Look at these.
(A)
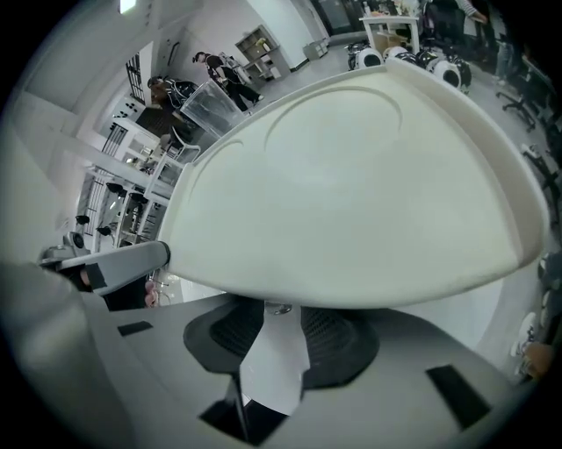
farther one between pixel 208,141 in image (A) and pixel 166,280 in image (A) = pixel 208,141 in image (A)
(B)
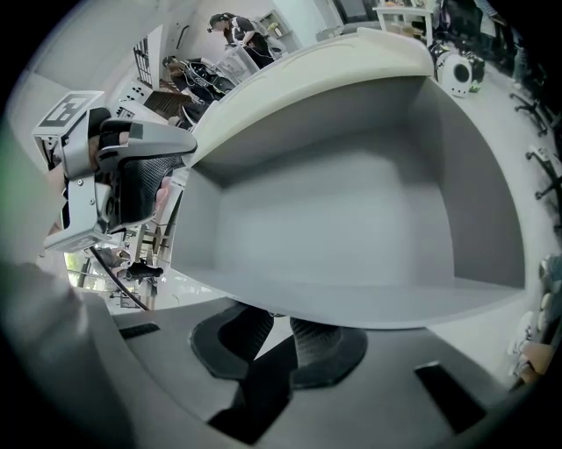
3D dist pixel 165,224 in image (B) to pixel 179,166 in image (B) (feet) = 10
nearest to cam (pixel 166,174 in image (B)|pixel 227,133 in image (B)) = pixel 227,133 in image (B)
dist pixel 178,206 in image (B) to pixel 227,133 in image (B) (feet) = 10
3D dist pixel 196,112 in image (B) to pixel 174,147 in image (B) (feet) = 7
